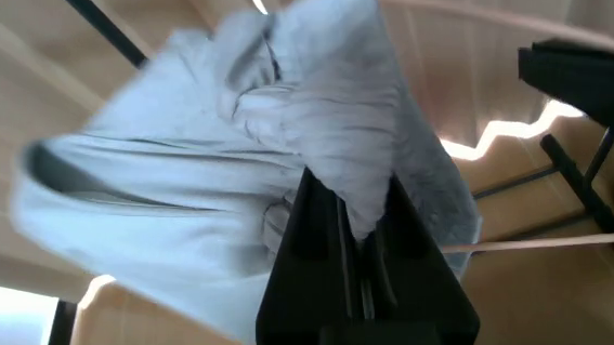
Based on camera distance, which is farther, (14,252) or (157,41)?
(14,252)

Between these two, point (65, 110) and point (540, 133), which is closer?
point (65, 110)

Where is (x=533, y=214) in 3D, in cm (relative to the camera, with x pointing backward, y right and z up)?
(-103.4, 68.6, -12.8)

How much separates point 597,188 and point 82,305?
6.599 feet

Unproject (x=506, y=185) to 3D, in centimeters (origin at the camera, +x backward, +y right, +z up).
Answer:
(-109.7, 63.8, -4.2)

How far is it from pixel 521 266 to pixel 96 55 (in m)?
1.178

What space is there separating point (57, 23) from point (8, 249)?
0.930 metres

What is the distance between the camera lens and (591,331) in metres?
0.849

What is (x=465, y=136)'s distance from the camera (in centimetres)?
111.0

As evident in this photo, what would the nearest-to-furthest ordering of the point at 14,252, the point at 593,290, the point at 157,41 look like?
1. the point at 157,41
2. the point at 593,290
3. the point at 14,252

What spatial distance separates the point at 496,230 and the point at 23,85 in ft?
4.092

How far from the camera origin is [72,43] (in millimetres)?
658

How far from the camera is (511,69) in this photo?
0.902 meters

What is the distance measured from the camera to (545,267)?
3.146 ft

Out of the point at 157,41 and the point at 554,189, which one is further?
the point at 554,189

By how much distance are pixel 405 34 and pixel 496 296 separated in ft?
2.498

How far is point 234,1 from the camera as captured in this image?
0.643 meters

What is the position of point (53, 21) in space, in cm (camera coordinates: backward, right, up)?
(-62.2, -44.5, 26.7)

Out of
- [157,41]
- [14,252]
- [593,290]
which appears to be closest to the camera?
[157,41]

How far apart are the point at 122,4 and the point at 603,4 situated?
41.08 inches

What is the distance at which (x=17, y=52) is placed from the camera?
0.648 metres

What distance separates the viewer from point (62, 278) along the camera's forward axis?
4.702ft

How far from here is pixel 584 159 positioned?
3.337 ft
